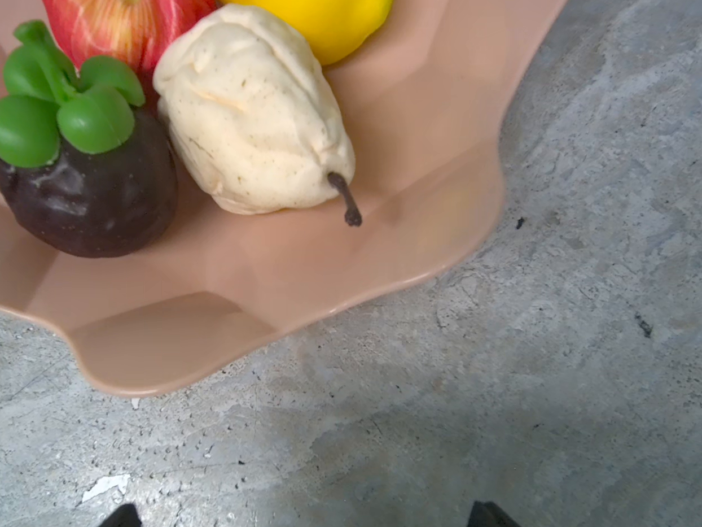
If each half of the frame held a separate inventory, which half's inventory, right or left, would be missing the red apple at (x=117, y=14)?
right

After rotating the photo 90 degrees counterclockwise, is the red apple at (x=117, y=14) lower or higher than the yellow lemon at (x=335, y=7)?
lower

